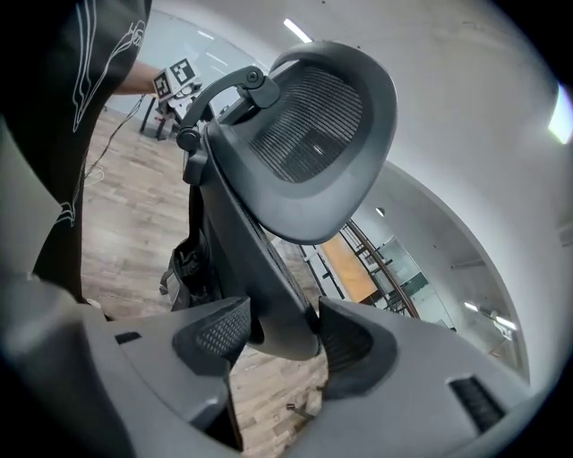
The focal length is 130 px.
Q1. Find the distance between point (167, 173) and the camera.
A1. 1.41 m

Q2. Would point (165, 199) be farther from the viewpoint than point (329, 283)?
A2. no

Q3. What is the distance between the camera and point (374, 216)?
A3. 6.27 m

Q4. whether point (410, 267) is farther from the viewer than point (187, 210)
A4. yes

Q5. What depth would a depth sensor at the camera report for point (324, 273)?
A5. 2.18 m

